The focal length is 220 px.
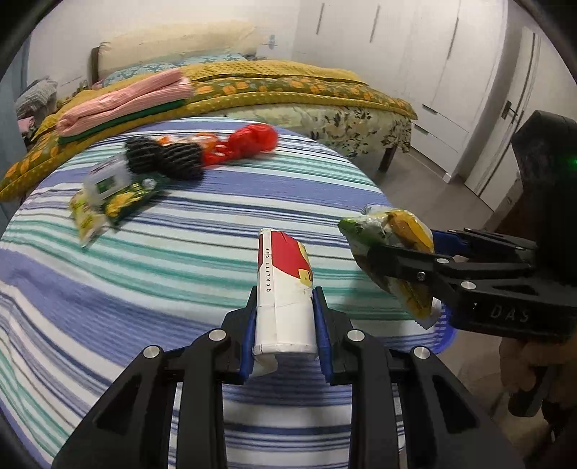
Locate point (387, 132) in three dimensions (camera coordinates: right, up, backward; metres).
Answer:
(0.516, 0.559, -0.949)

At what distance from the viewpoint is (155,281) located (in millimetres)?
160

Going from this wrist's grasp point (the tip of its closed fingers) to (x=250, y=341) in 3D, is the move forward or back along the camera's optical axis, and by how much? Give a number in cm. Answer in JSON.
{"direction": "back", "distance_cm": 5.3}

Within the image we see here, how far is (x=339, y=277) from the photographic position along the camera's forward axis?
19.0 cm

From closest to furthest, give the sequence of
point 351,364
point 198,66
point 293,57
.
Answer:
point 351,364 → point 198,66 → point 293,57

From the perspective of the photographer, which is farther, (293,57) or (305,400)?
(293,57)

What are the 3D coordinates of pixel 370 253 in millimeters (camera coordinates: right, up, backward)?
(49, -6, -123)

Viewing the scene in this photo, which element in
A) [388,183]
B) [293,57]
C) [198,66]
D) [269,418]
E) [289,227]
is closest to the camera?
[269,418]

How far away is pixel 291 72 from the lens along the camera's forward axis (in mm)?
909

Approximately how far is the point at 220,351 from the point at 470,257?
0.175m

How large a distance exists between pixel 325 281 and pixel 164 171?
220 millimetres

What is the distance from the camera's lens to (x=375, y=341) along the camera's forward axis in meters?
0.070

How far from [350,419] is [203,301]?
0.139m

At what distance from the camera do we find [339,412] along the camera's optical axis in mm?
114

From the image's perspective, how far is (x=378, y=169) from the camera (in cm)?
133.3

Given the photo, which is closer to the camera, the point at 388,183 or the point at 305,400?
the point at 305,400

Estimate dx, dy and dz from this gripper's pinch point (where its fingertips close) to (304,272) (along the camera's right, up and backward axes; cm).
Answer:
(0.9, 1.9, 1.7)

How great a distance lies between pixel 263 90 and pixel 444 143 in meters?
1.670

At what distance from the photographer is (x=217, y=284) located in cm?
16.9

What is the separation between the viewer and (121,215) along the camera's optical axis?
18.9 centimetres

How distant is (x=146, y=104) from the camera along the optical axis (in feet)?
1.122

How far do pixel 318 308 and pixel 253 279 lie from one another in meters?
0.092

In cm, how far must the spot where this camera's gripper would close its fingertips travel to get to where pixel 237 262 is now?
7.2

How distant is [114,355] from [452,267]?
0.721ft

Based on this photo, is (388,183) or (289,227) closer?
(289,227)

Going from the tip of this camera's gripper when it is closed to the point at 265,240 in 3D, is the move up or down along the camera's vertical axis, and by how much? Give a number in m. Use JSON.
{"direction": "up", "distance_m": 0.036}

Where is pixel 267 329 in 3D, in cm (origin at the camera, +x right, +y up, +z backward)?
(-0.8, -3.5, -8.3)
